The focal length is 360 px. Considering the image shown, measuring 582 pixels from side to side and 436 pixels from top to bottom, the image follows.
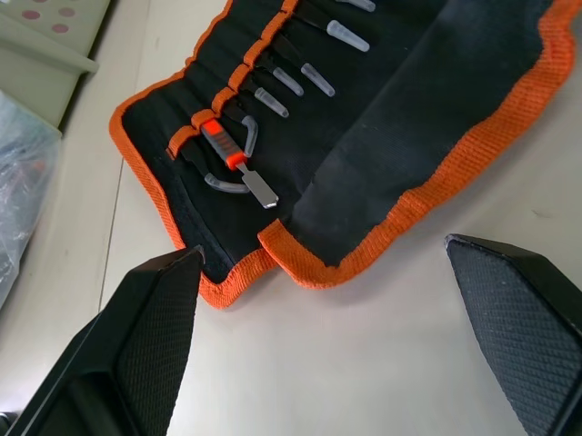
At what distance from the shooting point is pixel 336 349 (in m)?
0.10

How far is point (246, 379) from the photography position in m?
0.12

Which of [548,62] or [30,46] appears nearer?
[548,62]

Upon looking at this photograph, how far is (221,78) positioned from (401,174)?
11.9cm

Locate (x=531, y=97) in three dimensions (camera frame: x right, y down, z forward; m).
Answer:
(0.065, -0.032, 0.095)

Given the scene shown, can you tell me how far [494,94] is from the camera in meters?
0.10

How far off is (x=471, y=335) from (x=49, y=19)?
370 millimetres

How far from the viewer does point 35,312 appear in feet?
0.80

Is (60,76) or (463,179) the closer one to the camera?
(463,179)

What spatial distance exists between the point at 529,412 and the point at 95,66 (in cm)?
38.1

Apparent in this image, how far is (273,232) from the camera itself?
125mm

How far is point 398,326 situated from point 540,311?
1.59 inches

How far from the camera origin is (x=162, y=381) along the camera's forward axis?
71mm

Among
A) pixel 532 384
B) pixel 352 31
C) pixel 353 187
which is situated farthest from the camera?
pixel 352 31

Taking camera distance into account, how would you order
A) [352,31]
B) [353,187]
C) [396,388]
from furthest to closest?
[352,31]
[353,187]
[396,388]

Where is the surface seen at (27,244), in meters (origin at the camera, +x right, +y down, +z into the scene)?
(-0.204, 0.022, 0.274)

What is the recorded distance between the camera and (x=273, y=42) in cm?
17.0

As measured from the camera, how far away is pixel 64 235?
255mm

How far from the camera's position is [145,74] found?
25.6 cm

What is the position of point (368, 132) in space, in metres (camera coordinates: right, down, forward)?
(0.025, -0.028, 0.117)

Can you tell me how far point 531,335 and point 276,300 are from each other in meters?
0.08

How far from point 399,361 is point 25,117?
333 millimetres

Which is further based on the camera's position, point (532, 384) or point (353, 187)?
point (353, 187)
